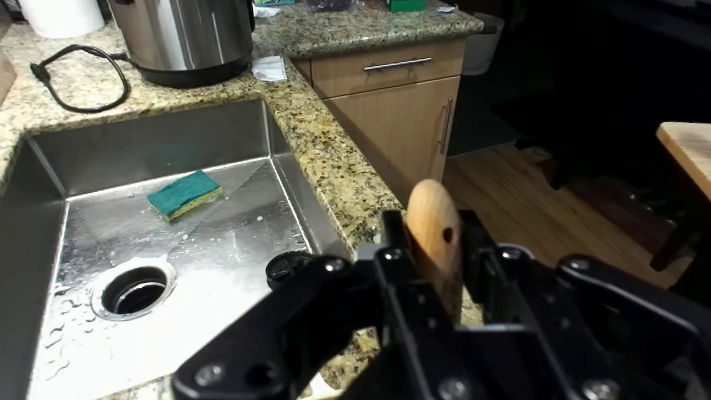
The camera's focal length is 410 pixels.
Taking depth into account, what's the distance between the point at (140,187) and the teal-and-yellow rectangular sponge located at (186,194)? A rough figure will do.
0.11 metres
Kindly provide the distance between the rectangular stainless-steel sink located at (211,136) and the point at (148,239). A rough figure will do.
0.22 metres
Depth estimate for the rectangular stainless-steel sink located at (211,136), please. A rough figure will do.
0.79 metres
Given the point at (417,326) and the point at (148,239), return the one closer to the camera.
the point at (417,326)
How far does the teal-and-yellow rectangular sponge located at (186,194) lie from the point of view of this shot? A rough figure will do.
0.74 metres
